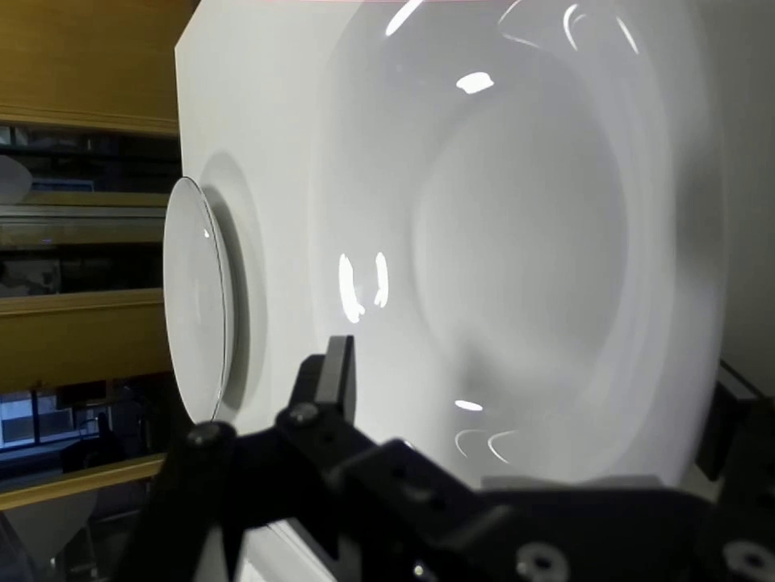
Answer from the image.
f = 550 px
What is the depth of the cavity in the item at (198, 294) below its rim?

approximately 1.7 centimeters

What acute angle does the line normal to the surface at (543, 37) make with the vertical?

approximately 26 deg

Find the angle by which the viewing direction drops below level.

approximately 32 deg

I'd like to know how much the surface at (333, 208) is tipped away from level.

approximately 33 deg

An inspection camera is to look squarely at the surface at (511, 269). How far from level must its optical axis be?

approximately 89 deg

